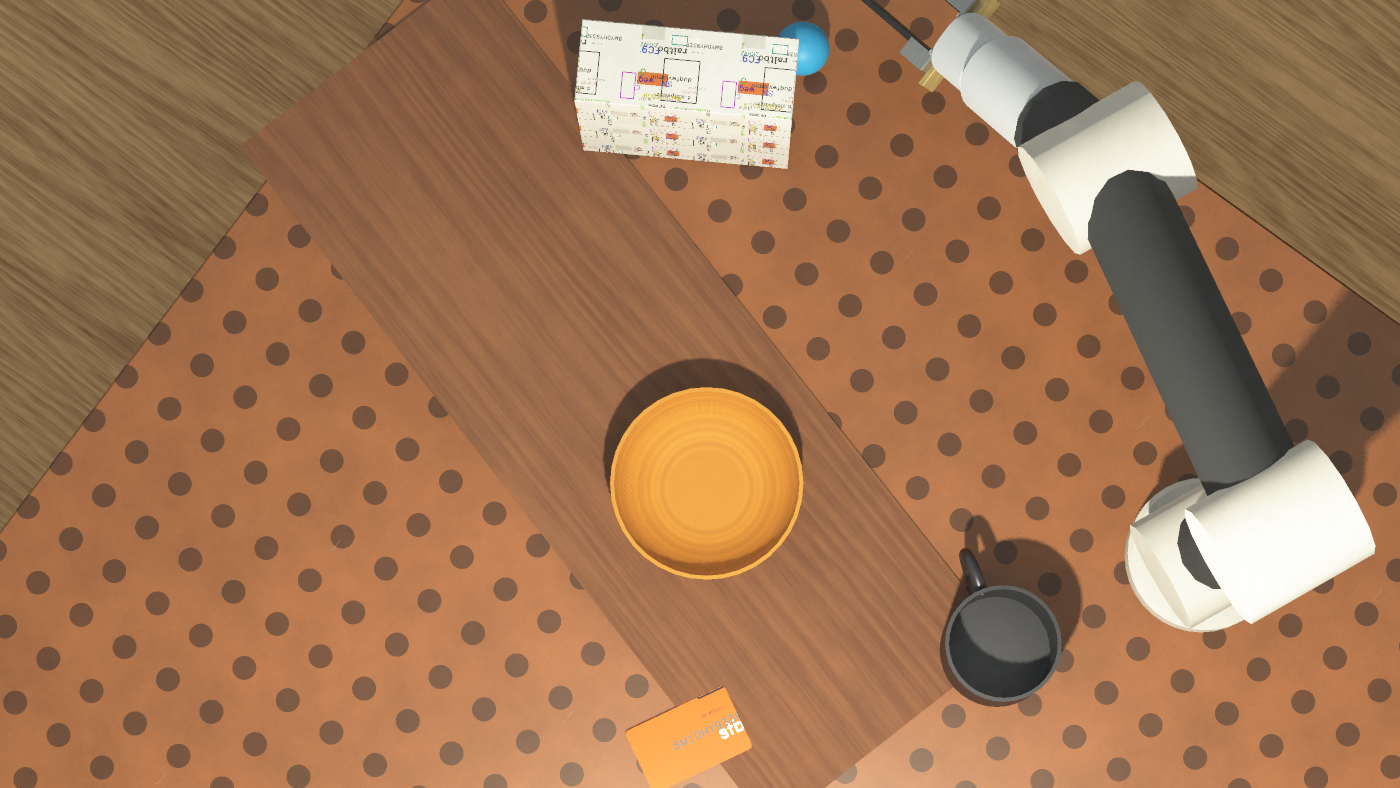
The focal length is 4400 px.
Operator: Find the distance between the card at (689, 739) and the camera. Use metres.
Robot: 3.45
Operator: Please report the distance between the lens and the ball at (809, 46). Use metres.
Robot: 3.47
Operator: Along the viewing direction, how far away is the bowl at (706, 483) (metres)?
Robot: 3.47
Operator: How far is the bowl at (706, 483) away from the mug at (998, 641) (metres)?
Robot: 0.26
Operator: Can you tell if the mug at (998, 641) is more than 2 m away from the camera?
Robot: Yes.
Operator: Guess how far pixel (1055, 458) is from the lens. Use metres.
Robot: 3.48
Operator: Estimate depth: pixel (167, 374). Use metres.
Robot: 3.49
